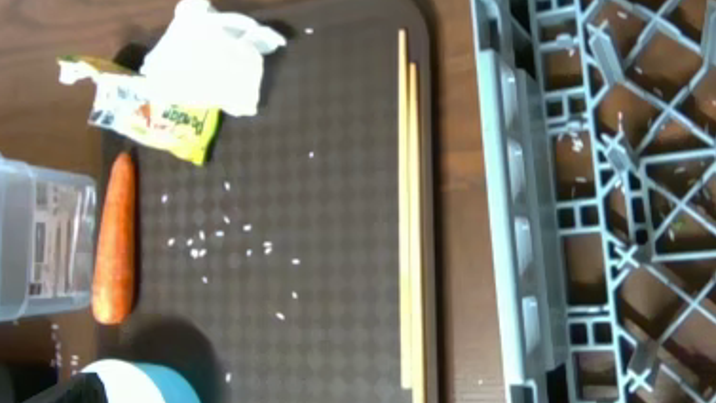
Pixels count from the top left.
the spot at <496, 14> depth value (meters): 0.306
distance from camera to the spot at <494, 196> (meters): 0.287
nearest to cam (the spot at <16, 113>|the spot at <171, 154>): spot at <171, 154>
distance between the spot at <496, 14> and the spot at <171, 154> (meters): 0.312
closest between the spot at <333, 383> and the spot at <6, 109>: spot at <333, 383>
